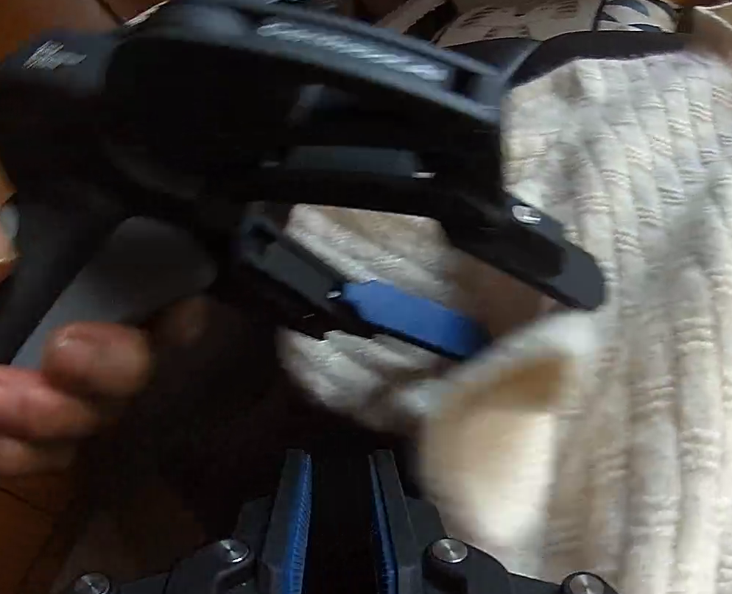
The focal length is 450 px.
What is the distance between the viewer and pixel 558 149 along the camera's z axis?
0.803 ft

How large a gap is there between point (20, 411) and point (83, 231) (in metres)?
0.046

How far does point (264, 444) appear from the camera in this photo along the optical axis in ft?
0.834

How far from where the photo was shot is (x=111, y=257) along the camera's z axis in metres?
0.098

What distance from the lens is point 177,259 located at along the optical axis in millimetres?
105

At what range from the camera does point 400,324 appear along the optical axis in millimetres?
171

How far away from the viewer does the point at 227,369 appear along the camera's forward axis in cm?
31.5

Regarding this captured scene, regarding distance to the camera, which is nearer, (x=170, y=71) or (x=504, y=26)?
(x=170, y=71)

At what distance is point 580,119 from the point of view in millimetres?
250

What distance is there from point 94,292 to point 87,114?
4.3cm

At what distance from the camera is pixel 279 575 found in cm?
7.1

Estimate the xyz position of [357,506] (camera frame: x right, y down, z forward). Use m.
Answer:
(-0.003, 0.098, 0.197)

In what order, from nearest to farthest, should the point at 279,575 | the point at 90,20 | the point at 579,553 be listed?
1. the point at 279,575
2. the point at 579,553
3. the point at 90,20

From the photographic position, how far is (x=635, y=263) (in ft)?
0.570

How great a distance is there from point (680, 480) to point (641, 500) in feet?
0.049

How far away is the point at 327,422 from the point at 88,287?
6.56 inches

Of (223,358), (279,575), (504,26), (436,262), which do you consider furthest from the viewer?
(504,26)

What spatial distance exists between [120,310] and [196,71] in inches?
2.23

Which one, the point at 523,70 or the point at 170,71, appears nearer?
the point at 170,71

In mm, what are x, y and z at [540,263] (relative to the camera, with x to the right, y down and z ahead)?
(52, -11, 127)

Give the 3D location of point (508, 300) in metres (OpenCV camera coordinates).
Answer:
(0.059, 0.001, 0.181)

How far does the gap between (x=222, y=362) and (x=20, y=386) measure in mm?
249
